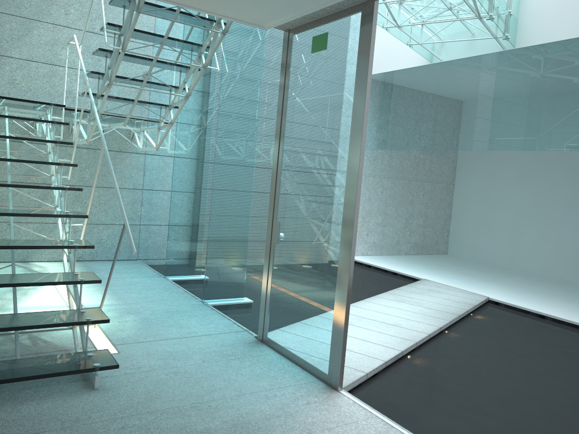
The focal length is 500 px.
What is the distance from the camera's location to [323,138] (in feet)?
9.38

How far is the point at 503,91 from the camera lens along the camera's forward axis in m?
5.36

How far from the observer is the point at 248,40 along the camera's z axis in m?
3.69

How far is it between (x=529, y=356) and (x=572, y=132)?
2.26 meters

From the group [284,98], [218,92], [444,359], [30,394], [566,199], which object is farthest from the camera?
[566,199]

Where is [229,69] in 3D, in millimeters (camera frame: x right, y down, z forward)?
(-473, -1026, 3939)

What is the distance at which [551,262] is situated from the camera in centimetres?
716

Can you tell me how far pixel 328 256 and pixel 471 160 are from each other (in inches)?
249

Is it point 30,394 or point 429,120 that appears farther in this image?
point 429,120

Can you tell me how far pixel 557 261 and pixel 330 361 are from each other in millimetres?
5640

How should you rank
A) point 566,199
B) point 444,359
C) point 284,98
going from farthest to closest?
point 566,199 > point 444,359 > point 284,98

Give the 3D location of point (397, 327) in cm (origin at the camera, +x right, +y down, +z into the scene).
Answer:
(84, 100, 392)

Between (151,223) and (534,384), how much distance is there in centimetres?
385

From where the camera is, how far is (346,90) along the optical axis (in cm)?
270

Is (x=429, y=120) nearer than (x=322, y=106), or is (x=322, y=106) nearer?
(x=322, y=106)

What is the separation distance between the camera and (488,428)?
2489 millimetres

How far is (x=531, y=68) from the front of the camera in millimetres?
5100

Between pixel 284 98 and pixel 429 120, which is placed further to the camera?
pixel 429 120

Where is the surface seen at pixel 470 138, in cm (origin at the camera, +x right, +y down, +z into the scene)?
(205, -69, 568)

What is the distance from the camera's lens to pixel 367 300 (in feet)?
15.5

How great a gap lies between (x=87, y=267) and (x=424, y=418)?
12.5 ft

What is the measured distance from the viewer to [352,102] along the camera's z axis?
2.66 m

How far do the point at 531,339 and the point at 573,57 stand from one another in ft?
8.76
